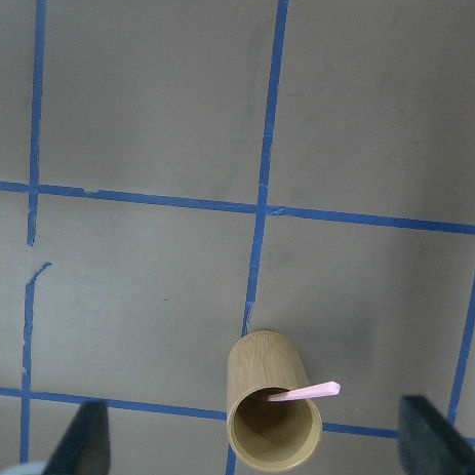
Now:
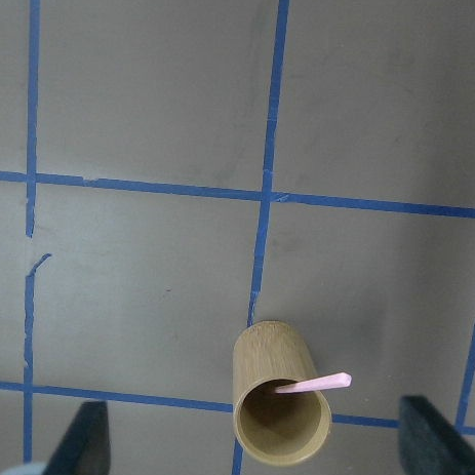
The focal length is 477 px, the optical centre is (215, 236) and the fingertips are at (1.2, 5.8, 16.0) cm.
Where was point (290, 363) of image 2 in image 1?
[283, 372]
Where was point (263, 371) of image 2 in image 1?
[256, 380]
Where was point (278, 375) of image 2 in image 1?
[271, 384]
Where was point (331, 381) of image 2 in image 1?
[322, 389]
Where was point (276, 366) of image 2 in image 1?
[269, 375]
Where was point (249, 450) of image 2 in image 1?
[242, 457]
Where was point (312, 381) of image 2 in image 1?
[303, 389]
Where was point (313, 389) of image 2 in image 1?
[304, 397]
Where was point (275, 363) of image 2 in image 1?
[268, 372]
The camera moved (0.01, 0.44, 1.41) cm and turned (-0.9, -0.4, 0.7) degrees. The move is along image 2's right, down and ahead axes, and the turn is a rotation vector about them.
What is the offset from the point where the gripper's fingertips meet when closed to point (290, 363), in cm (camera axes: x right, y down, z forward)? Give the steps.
Match in image 1: (283, 372)
Lens distortion: small
Corrected for the turn = (283, 372) rotated by (0.9, 0.4, -0.7) degrees = (288, 363)
Shift in x = 288 − 290 = -2 px, too small to triangulate
Depth ≈ 41.0 cm
Right of the camera = (x − centre x) × depth / focal length = (290 − 215) × 41.0 / 477 = 6.4 cm
Down from the camera = (y − centre y) × depth / focal length = (363 − 236) × 41.0 / 477 = 10.9 cm
Offset = (right, down, depth) − fingertips = (6.4, 10.9, 41.0) − (1.2, 5.8, 16.0) = (5.2, 5.1, 25.0) cm
Would closing now pinch that exact spot? no
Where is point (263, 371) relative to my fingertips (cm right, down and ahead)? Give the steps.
Match in image 1: (256, 380)
Lens distortion: small
Corrected for the turn = (256, 380) rotated by (0.9, 0.4, -0.7) degrees = (261, 371)
Shift in x = 261 − 263 = -2 px, too small to triangulate
Depth ≈ 39.9 cm
Right of the camera = (x − centre x) × depth / focal length = (263 − 215) × 39.9 / 477 = 4.0 cm
Down from the camera = (y − centre y) × depth / focal length = (371 − 236) × 39.9 / 477 = 11.3 cm
Offset = (right, down, depth) − fingertips = (4.0, 11.3, 39.9) − (1.2, 5.8, 16.0) = (2.8, 5.5, 23.9) cm
Would closing now pinch that exact spot? no
